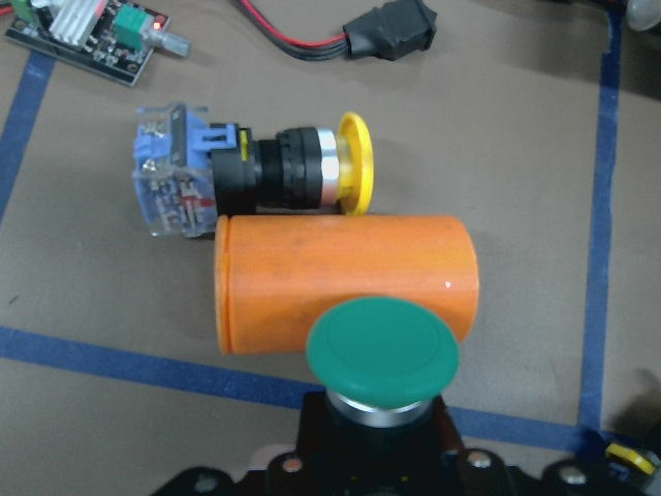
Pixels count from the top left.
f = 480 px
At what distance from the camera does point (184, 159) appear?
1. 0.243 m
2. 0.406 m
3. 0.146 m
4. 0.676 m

3

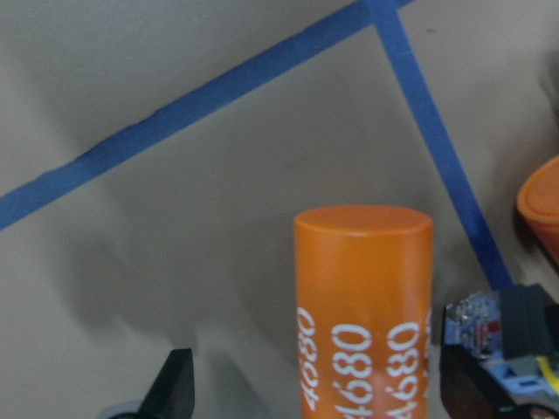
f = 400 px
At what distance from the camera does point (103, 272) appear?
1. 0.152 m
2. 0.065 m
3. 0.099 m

1

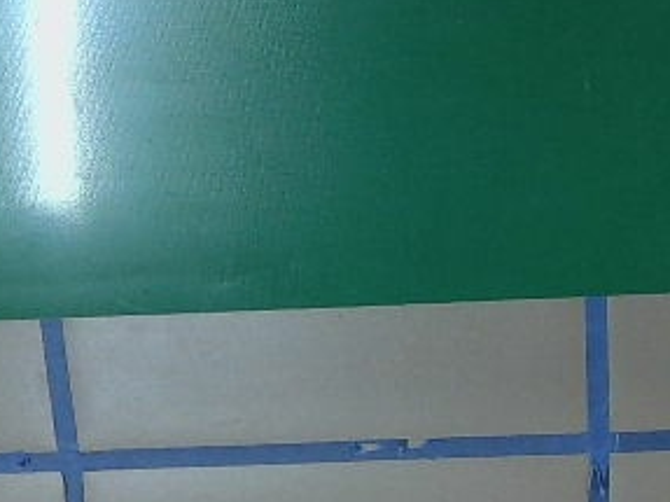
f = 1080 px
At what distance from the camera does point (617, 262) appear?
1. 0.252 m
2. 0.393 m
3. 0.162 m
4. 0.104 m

2

